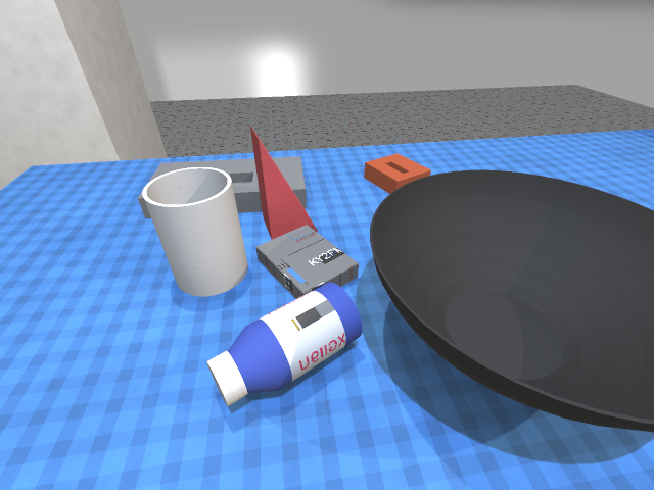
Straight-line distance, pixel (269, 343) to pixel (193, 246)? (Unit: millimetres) 108
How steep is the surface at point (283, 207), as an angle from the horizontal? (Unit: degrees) 90
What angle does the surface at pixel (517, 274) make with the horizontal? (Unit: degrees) 42
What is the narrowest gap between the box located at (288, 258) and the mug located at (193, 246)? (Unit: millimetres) 11
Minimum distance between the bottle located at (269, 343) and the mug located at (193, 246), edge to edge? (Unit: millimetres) 72
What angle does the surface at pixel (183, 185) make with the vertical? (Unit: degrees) 0
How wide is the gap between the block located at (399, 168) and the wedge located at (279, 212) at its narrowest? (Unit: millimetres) 115
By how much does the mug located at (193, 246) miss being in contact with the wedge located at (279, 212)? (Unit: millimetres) 36
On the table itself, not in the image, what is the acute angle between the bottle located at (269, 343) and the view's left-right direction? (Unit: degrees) 37
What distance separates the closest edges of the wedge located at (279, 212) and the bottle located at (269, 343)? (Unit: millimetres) 113
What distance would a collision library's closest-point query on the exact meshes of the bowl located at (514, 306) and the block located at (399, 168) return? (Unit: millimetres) 123
